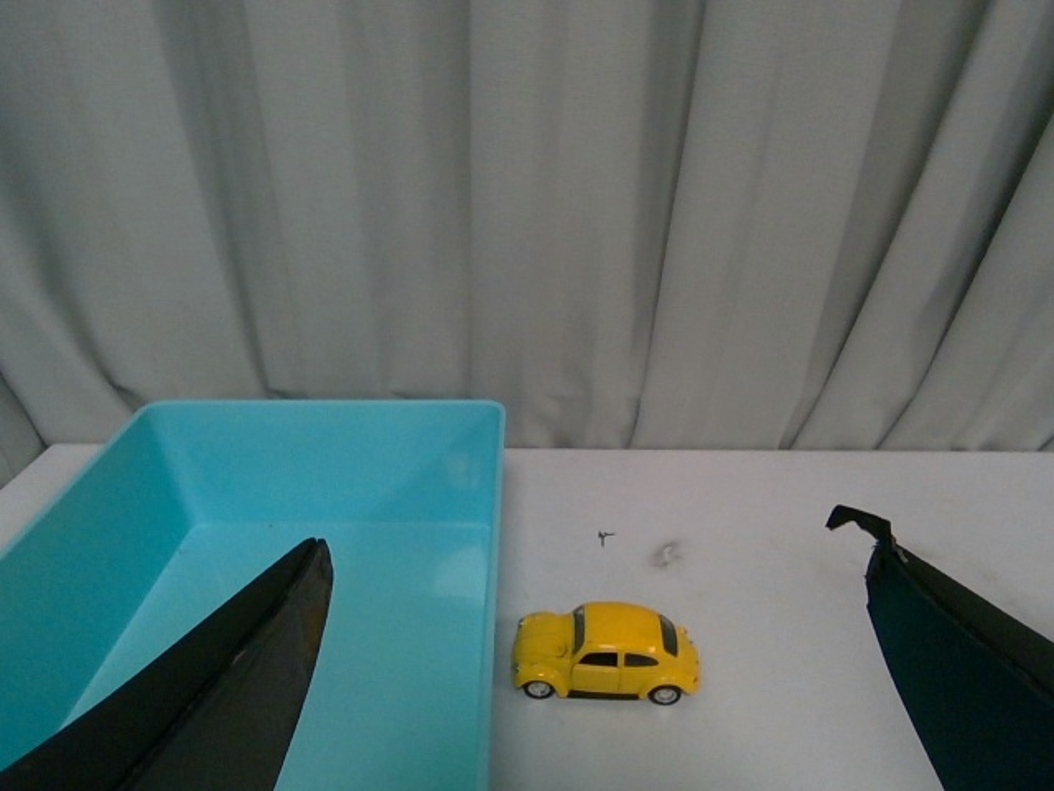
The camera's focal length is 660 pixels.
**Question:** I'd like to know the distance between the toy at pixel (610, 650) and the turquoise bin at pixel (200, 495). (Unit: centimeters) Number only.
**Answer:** 31.4

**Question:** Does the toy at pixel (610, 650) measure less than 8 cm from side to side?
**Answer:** Yep.

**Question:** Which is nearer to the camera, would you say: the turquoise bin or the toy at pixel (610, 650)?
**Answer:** toy

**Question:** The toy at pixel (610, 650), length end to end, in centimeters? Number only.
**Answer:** 10.2

